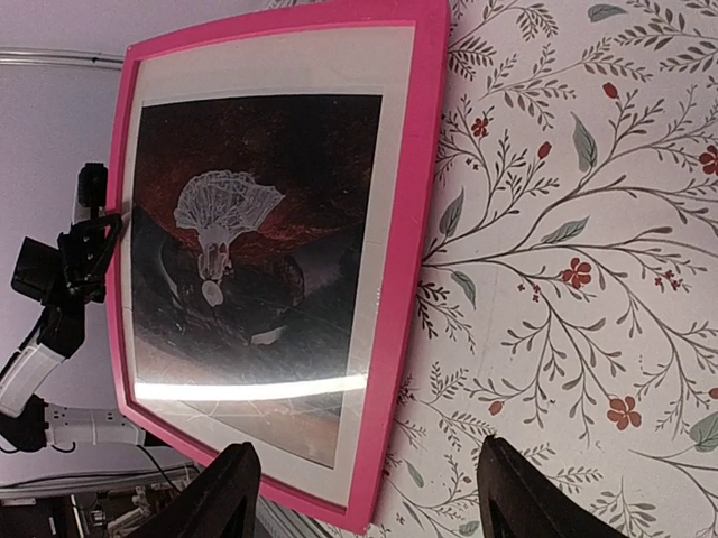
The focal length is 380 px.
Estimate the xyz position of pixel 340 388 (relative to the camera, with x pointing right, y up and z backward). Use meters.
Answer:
(-0.015, -0.088, -0.269)

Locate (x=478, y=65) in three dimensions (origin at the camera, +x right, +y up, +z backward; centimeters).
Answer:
(7.5, 12.9, -21.5)

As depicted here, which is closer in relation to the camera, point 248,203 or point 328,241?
point 328,241

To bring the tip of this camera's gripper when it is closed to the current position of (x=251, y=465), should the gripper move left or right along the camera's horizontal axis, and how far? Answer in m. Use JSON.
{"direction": "left", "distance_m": 0.033}

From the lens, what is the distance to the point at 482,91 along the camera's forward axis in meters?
0.21

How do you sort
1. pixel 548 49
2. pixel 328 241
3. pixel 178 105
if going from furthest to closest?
pixel 178 105, pixel 328 241, pixel 548 49

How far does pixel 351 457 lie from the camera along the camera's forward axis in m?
0.27

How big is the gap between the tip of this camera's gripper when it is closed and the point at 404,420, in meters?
0.19

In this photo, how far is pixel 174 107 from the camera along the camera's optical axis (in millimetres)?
310

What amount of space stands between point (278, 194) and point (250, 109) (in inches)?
3.00

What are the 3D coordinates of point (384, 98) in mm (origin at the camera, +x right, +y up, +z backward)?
(15, 109, -230)

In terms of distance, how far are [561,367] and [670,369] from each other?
0.196 ft

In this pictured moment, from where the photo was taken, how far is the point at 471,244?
22.7cm

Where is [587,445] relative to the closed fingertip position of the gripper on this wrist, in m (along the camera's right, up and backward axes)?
(0.118, -0.042, -0.069)

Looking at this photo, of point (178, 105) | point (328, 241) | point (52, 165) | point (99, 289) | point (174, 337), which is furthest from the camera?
point (52, 165)

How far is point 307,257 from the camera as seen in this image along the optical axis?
0.874 ft

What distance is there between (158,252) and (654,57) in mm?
408

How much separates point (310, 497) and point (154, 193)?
320 millimetres

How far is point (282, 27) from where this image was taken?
25.5 cm

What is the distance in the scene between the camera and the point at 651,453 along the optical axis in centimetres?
13.4

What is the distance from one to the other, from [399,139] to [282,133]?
0.301 ft

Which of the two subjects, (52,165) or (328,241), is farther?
(52,165)

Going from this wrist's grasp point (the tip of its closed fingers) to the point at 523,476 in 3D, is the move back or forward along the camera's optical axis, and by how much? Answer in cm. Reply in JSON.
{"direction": "back", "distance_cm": 2.3}

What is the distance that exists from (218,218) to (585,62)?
0.28 metres

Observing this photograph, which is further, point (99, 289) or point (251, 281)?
point (99, 289)

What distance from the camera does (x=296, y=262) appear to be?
271 millimetres

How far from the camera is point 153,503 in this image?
1.15 metres
